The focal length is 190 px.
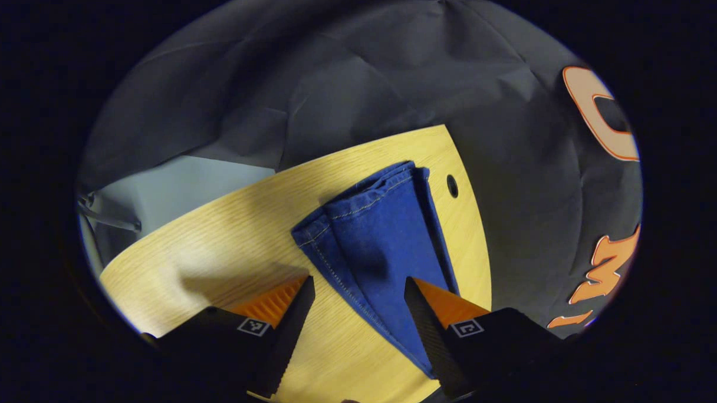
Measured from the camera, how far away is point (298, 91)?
0.451 metres

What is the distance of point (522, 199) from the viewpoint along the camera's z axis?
384mm

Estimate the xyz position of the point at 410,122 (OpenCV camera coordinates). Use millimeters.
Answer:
(154, -270, 505)

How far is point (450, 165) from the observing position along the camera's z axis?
43.0 cm

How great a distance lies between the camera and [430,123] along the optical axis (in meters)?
0.485

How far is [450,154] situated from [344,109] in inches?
13.58

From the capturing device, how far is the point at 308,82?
0.424 meters

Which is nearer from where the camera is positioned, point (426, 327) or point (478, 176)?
point (426, 327)

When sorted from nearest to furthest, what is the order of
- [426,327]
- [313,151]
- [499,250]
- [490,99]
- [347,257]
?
[426,327]
[347,257]
[490,99]
[499,250]
[313,151]

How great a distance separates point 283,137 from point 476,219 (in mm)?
749

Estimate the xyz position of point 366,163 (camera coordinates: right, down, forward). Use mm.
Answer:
(10, -56, 240)

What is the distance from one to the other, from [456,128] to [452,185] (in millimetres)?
203

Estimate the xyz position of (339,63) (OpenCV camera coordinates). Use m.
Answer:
(-0.052, -0.412, 0.368)

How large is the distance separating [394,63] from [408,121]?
0.207m

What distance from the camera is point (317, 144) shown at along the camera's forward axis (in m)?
0.658

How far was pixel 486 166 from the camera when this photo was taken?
443 millimetres

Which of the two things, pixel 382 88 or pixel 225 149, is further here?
pixel 225 149

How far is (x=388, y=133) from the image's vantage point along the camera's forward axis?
55.9 cm

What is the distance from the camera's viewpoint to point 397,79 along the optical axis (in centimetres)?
40.4

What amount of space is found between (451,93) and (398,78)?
15.0 centimetres

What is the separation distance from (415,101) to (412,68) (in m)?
0.115

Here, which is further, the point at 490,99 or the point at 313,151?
the point at 313,151

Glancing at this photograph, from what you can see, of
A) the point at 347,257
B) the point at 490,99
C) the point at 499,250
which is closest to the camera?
the point at 347,257
